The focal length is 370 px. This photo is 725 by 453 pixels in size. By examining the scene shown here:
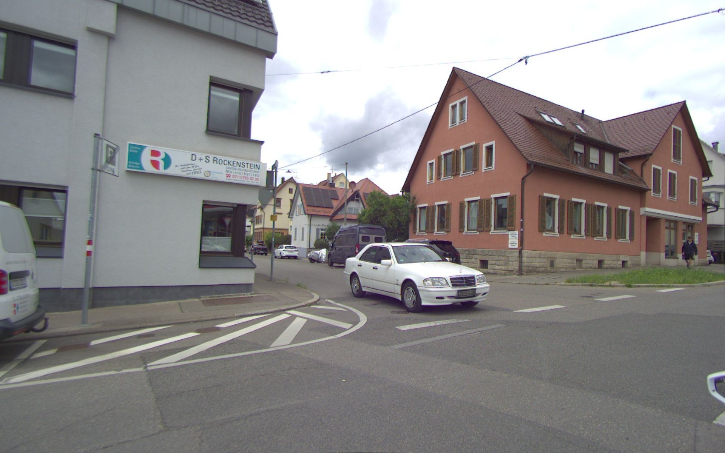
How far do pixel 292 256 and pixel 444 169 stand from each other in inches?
881

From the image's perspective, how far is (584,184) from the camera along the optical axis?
18.2m

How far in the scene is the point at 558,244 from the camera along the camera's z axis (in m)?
17.1

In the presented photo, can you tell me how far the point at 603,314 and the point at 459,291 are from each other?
8.94 feet

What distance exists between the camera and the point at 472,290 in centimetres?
760

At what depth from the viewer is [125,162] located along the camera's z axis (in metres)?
8.22

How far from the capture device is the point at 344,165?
109 ft

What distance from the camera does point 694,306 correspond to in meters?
7.86

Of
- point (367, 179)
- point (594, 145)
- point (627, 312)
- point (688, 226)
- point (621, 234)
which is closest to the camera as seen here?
point (627, 312)

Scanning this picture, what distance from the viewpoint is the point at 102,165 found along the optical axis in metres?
6.84

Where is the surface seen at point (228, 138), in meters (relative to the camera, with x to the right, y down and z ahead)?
(-3.49, -2.22, 9.50)

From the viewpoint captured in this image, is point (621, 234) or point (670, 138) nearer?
point (621, 234)

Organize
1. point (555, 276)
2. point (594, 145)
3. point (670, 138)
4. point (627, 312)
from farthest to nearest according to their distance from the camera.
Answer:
point (670, 138) → point (594, 145) → point (555, 276) → point (627, 312)

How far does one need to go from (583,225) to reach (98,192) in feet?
63.0

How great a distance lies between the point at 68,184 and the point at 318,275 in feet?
32.7

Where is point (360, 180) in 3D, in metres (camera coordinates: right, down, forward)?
(-0.56, -6.06, 47.82)

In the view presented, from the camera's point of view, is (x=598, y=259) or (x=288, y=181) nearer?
(x=598, y=259)

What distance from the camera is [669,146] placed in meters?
22.5

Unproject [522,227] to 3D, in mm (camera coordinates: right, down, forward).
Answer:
(6682, -79, 15806)

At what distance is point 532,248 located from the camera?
1603 centimetres

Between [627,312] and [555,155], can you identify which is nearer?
[627,312]

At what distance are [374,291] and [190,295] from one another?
4.48 metres

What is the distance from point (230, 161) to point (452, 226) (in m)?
13.3
